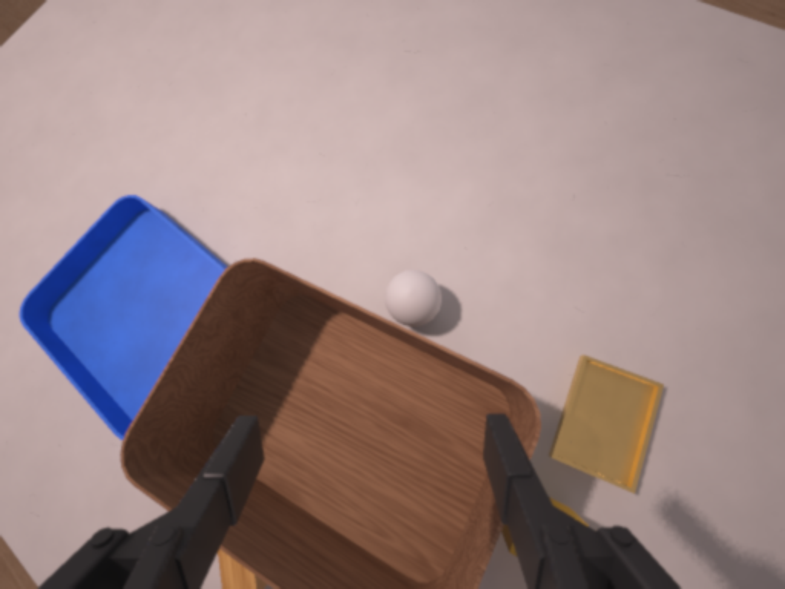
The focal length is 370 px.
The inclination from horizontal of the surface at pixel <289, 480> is 0 deg.
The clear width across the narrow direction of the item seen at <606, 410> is 6 cm.
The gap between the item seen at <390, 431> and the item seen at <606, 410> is 4 cm.
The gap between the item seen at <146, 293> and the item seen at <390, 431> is 1 cm.
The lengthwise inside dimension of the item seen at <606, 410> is 9 cm.
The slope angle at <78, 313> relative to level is 0 deg.
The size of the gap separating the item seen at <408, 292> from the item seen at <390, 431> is 1 cm.
